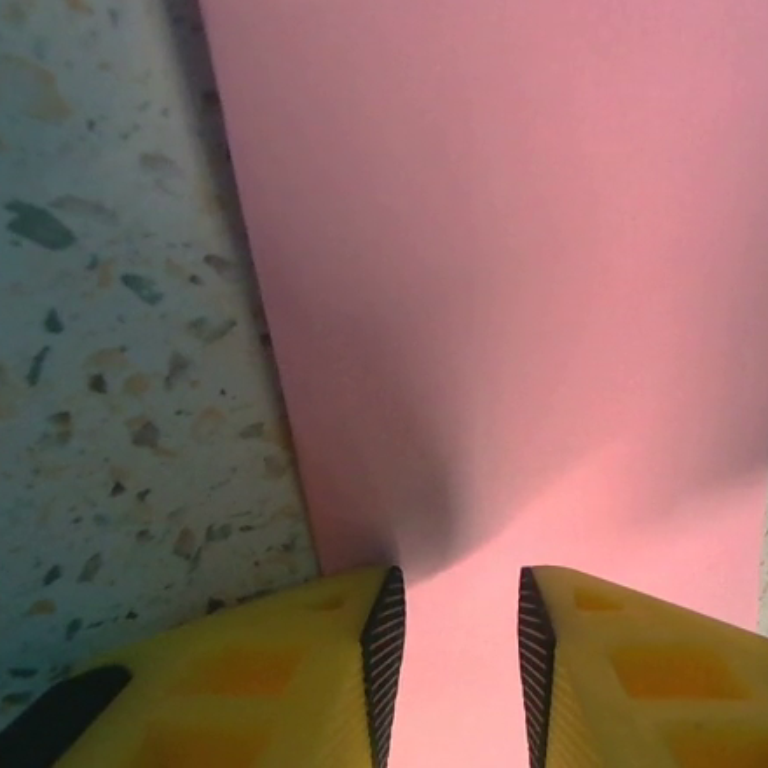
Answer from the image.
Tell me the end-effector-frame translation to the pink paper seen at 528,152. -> 0.8 centimeters to the right / 5.7 centimeters up / 1.4 centimeters forward
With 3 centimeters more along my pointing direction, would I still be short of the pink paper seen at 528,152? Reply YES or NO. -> NO
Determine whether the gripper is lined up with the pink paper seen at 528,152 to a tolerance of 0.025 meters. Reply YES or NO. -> NO
